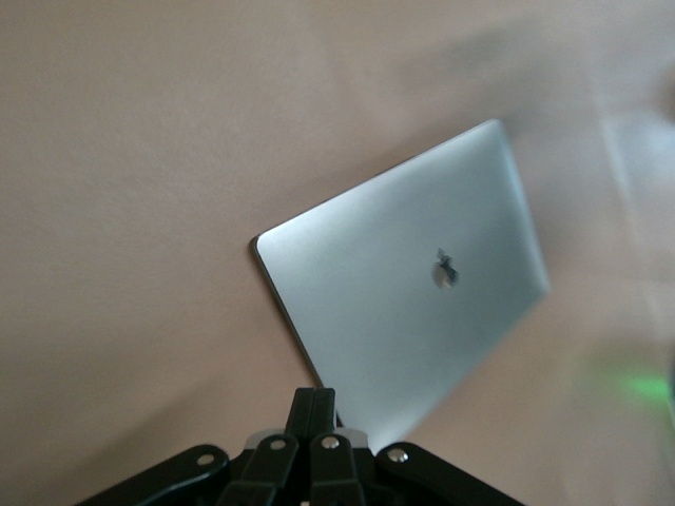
Question: quick q: the spot at pixel (150, 119) farther from cam than the spot at pixel (542, 207)? Return a boolean.
Answer: false

Question: distance from camera to the spot at pixel (457, 113) (cm)?
Answer: 40.6 cm

Question: Which has more distance from the camera: the spot at pixel (283, 25) or the spot at pixel (606, 168)?
Answer: the spot at pixel (606, 168)

Question: Distance of the spot at pixel (270, 185) from the lens (cm)?
Answer: 29.5 cm

Question: Range to the spot at pixel (443, 75) (cm)?
Answer: 39.6 cm

Question: How far does the spot at pixel (283, 25) sit from the spot at pixel (457, 113) (cm)?
Answer: 19.2 cm

Question: Any idea how far the spot at pixel (150, 119) is from the spot at pixel (270, 185) (cm)?
Answer: 8.7 cm

